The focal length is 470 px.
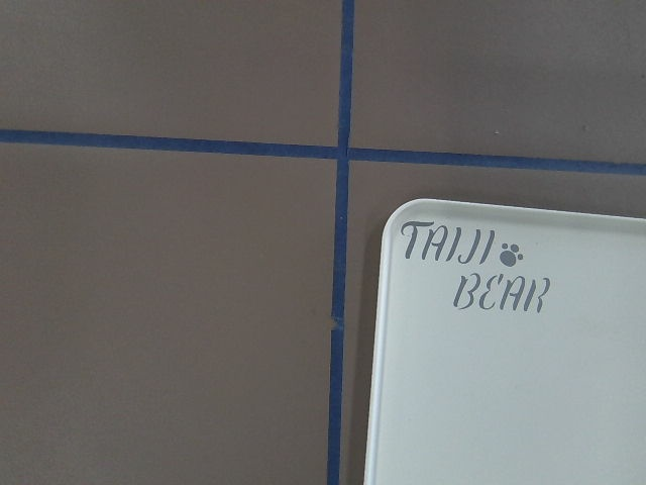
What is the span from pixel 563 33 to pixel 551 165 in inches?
4.46

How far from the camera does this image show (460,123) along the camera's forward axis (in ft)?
1.27

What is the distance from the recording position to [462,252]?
38.3 centimetres

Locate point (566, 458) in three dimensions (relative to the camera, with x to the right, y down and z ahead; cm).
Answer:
(20.2, 17.7, 38.8)

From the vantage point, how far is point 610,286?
15.55 inches

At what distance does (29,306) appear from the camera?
13.90 inches

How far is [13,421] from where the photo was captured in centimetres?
35.0

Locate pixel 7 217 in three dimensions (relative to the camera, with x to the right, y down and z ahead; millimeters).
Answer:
(-238, -21, 353)

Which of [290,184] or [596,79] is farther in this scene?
[596,79]

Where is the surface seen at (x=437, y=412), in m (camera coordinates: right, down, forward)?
(0.092, 0.135, 0.377)

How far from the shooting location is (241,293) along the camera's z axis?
36.8 centimetres

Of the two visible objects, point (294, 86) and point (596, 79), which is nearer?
point (294, 86)

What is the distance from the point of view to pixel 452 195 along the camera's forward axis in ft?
1.26

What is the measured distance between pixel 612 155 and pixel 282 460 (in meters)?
0.37

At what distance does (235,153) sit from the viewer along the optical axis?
37.0 cm

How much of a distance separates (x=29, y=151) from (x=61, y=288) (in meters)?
0.11

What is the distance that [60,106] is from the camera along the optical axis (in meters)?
0.36

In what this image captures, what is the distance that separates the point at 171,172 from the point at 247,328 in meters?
0.14

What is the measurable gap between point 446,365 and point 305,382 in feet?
0.38

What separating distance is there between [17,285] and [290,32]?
287 millimetres
